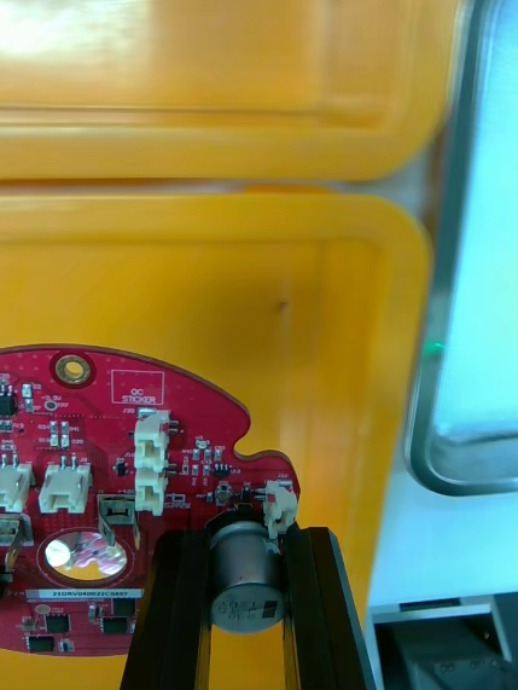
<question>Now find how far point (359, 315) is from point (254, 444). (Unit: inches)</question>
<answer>Approximately 4.2 inches.</answer>
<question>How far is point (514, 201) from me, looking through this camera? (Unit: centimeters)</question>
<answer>Close to 21.9 centimeters.</answer>
